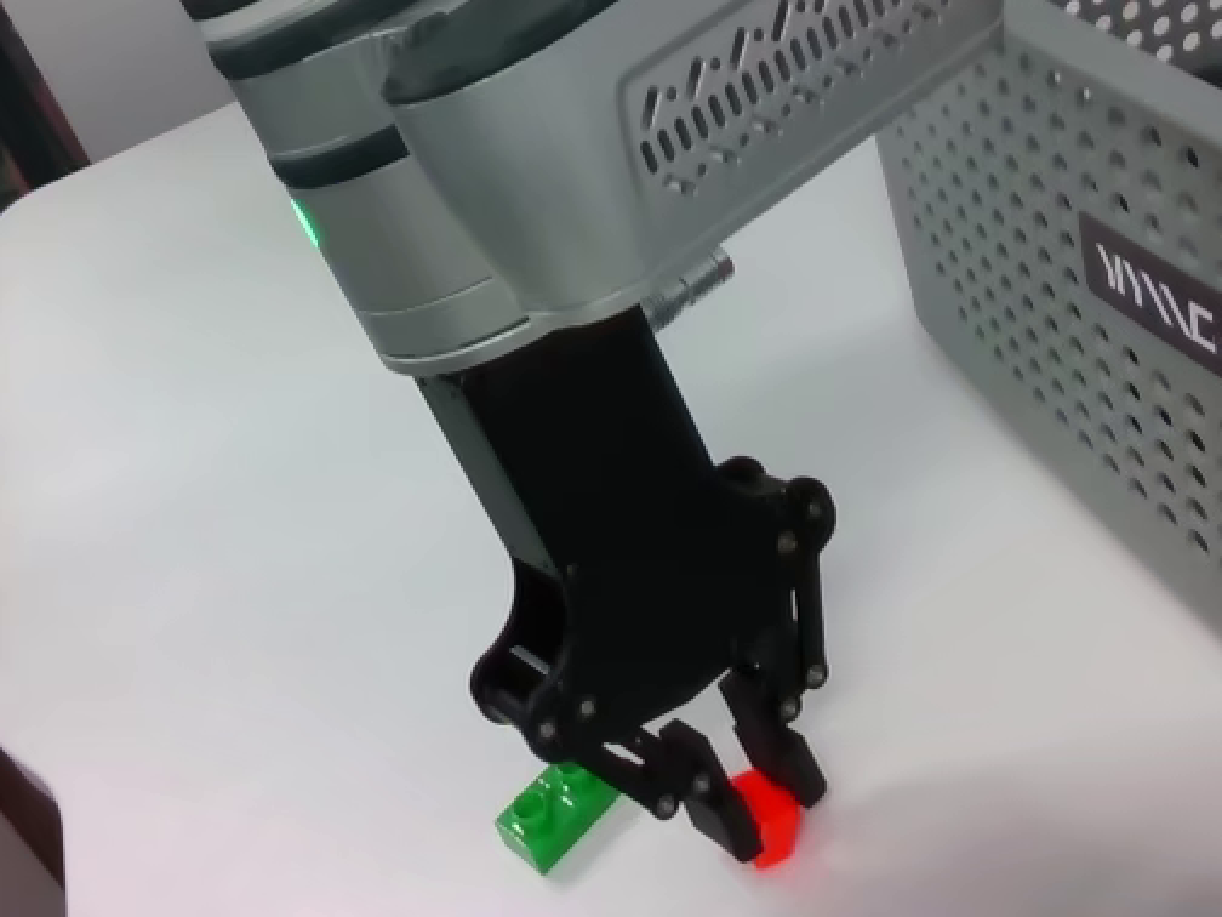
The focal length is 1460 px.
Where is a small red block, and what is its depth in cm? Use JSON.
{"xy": [764, 823], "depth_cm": 34.7}
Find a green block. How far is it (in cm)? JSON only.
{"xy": [549, 818], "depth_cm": 36.7}
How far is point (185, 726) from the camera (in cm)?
45.0
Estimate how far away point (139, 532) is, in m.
0.529
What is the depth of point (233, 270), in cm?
65.1
